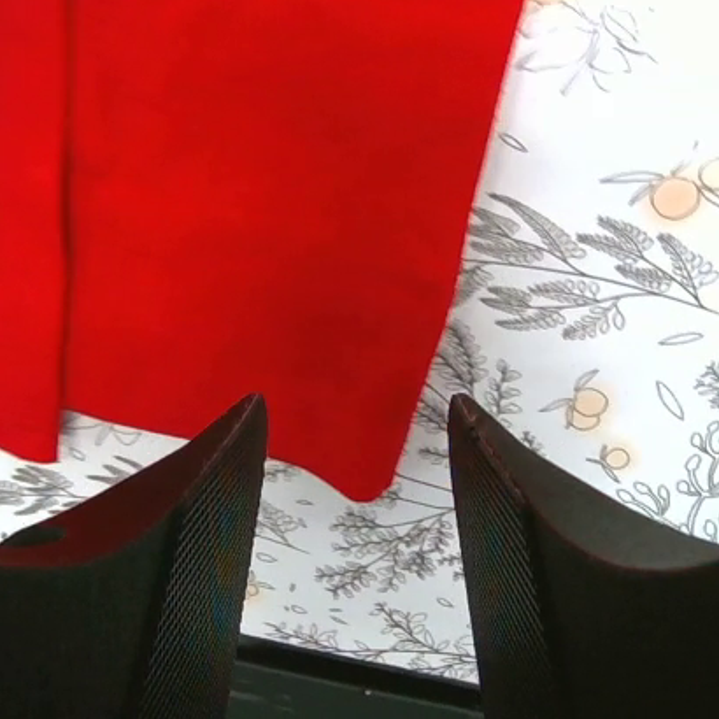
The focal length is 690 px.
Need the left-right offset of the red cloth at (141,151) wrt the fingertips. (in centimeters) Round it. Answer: 6 centimeters left
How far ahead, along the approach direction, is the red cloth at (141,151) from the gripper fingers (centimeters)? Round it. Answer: 7 centimeters
